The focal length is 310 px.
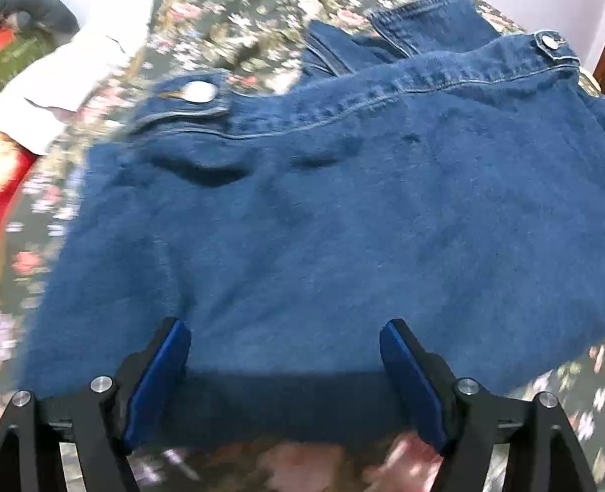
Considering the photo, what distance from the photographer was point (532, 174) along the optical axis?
165 millimetres

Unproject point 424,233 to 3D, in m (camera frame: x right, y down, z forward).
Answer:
(0.065, -0.007, 0.155)

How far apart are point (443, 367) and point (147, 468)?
0.457 ft

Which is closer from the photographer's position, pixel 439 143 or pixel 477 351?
pixel 477 351

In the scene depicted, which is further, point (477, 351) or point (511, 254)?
point (511, 254)

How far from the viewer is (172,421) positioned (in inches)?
4.49

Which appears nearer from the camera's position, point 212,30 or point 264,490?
point 264,490

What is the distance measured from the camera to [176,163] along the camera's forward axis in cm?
15.7

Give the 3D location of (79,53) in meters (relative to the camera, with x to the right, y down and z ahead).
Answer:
(-0.339, -0.300, 0.309)

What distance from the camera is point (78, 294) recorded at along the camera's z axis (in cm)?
12.3

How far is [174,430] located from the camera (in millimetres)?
114

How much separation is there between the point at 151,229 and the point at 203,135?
0.196 feet

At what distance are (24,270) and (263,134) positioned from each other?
17.5 cm

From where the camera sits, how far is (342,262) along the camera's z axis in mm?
149

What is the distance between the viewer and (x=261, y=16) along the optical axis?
334 mm

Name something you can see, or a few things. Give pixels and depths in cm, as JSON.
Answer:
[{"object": "floral bedspread", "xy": [272, 491], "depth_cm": 12.1}, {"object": "white cloth", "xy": [48, 91], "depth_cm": 26.7}, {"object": "blue denim jacket", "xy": [332, 221], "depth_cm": 15.8}]

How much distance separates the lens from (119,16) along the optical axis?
36.9 centimetres

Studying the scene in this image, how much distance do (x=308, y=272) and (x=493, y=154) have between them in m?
0.149
